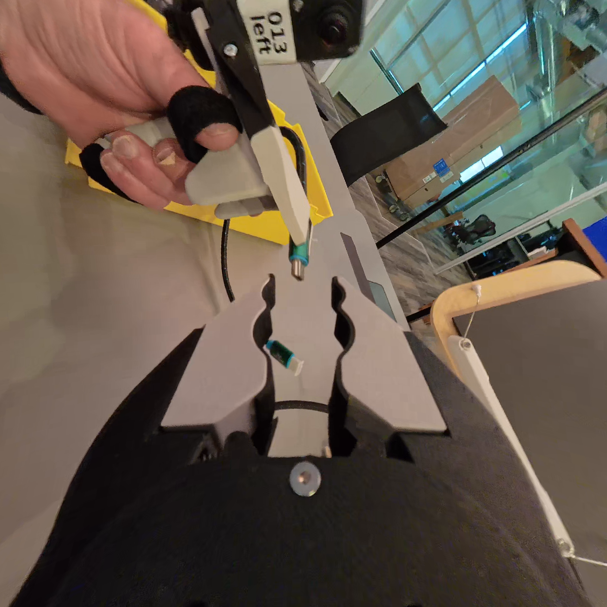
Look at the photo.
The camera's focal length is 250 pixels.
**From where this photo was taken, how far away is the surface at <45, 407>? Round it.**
about 18 centimetres

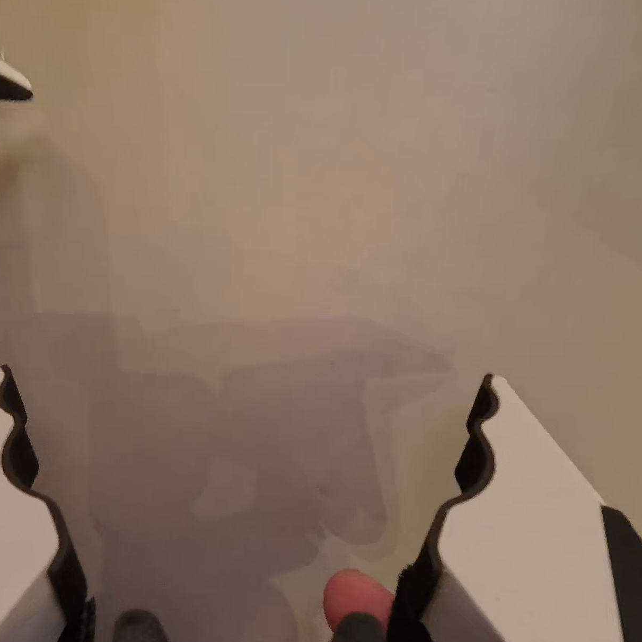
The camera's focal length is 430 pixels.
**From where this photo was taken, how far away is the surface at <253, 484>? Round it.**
about 14 centimetres

